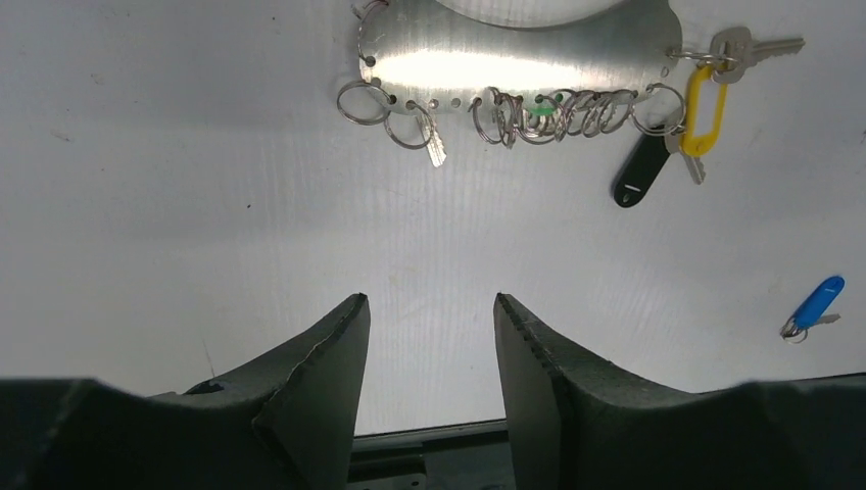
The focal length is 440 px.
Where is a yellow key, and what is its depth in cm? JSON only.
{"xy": [702, 119], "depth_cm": 23.7}
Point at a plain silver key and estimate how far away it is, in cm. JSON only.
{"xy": [734, 43], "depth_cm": 21.9}
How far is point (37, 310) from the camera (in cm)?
22.1
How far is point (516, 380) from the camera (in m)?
0.112
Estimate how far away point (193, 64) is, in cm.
17.9
